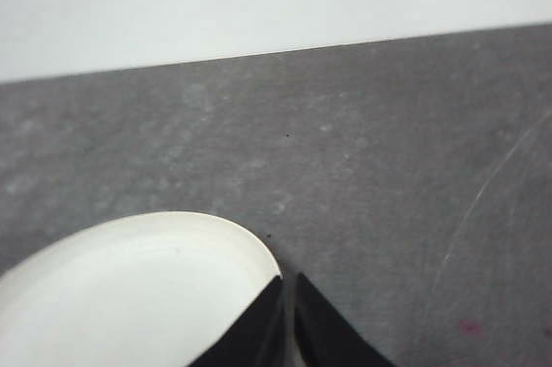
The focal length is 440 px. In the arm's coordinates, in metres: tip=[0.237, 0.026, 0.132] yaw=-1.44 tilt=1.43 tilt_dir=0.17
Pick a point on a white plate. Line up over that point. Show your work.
White plate: pixel (113, 317)
Spot straight below the gripper: below the image
Gap right in the image ≈ -0.135 m
Gap up in the image ≈ 0.109 m
Image right, in the arm's axes = (cos(yaw), sin(yaw)) = (cos(-1.44), sin(-1.44)) = (0.130, -0.991)
Image up, in the arm's axes = (-sin(yaw), cos(yaw)) = (0.991, 0.130)
Move = gap right × image right + gap up × image up = -0.135 × (0.130, -0.991) + 0.109 × (0.991, 0.130) = (0.090, 0.148) m
New position = tip + move = (0.237, 0.026) + (0.090, 0.148) = (0.327, 0.174) m
Distance to move = √(0.090² + 0.148²) = 0.173 m
Lined up before the move (within 0.02 m)? 0.173 ≥ 0.02, so no
